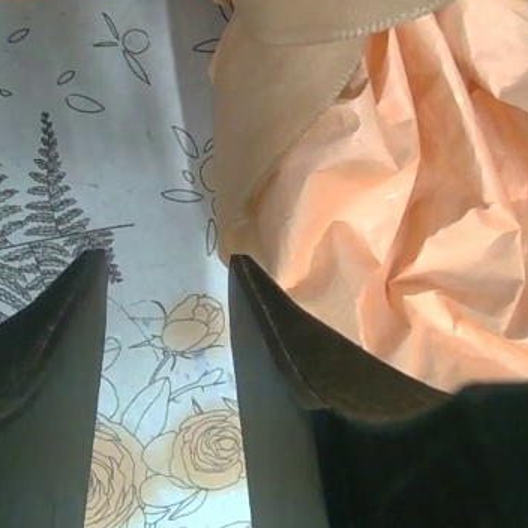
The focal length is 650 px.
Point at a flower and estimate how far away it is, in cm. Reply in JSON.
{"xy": [197, 318], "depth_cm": 18.1}
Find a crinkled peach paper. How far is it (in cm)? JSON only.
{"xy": [470, 206], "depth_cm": 13.6}
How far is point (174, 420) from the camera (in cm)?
18.5
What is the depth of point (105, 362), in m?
0.179
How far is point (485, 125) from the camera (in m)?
0.135
